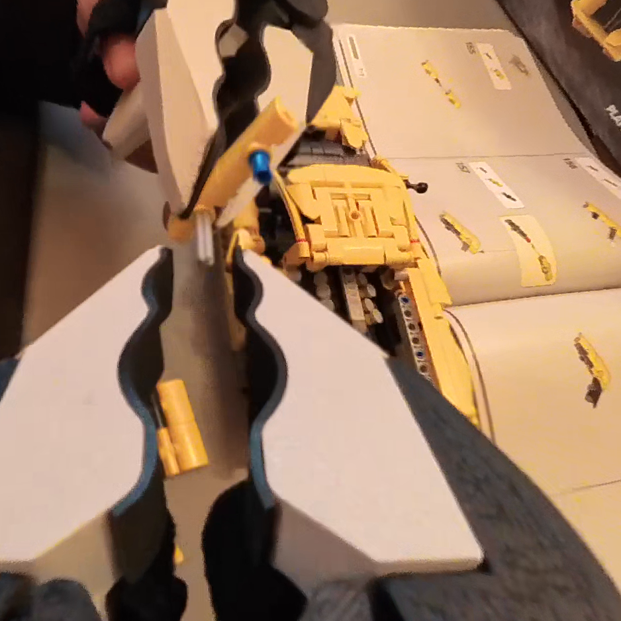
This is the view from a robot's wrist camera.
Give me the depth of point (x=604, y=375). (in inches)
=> 14.3 inches.
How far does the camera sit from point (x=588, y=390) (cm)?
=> 35.8 centimetres.
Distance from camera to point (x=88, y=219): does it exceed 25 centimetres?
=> Yes.
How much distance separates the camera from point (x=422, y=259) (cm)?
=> 32.7 centimetres.
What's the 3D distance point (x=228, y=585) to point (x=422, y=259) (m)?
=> 0.206 metres.
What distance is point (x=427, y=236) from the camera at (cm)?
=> 36.2 centimetres.
